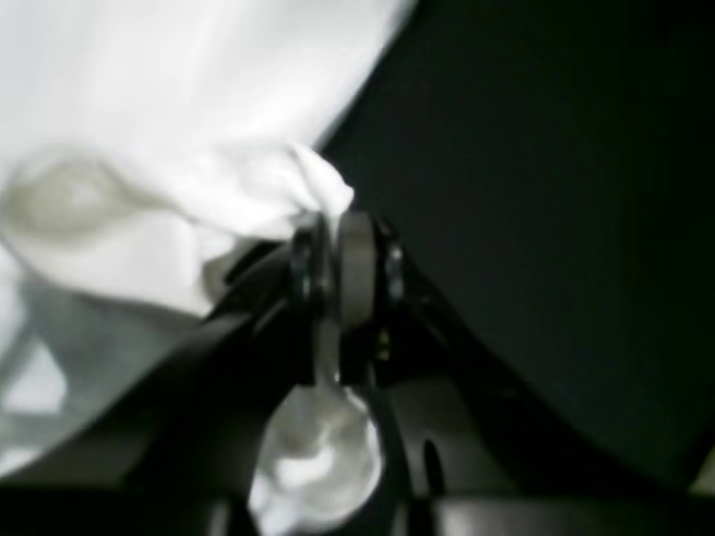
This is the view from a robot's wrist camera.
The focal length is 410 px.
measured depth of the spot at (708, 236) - 28.1 centimeters
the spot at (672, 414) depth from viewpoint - 26.2 centimeters
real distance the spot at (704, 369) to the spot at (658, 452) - 6.2 centimeters
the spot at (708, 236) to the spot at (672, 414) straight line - 12.2 centimeters
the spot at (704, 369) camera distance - 26.8 centimeters
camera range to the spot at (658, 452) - 25.9 centimeters
